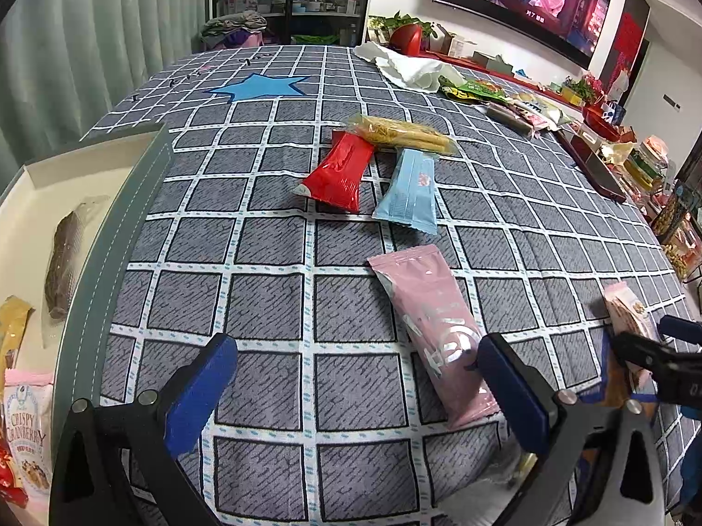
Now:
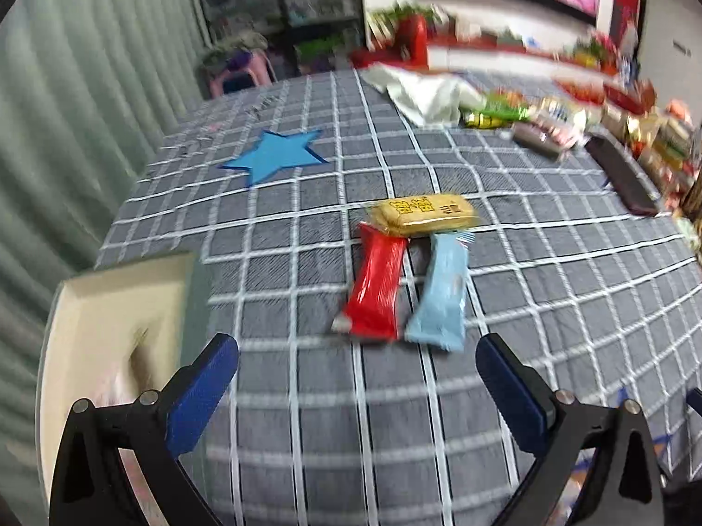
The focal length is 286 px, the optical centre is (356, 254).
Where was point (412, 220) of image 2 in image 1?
[385, 129]
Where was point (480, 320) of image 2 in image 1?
[448, 222]
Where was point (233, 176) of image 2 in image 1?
[215, 97]
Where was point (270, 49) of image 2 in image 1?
[267, 35]
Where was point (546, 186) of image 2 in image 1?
[515, 147]
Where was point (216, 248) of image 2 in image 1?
[185, 142]
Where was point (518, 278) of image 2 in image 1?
[486, 200]
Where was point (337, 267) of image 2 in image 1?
[303, 161]
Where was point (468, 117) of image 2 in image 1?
[447, 89]
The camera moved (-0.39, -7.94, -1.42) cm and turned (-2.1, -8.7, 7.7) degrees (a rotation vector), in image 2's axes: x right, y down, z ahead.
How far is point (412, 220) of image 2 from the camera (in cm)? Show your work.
Same point in image 1: (385, 129)
Lens distortion: too large to triangulate
Estimated depth: about 19.8 cm
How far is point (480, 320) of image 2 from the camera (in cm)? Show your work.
Same point in image 1: (448, 222)
Lens distortion: too large to triangulate
Estimated depth: about 17.5 cm
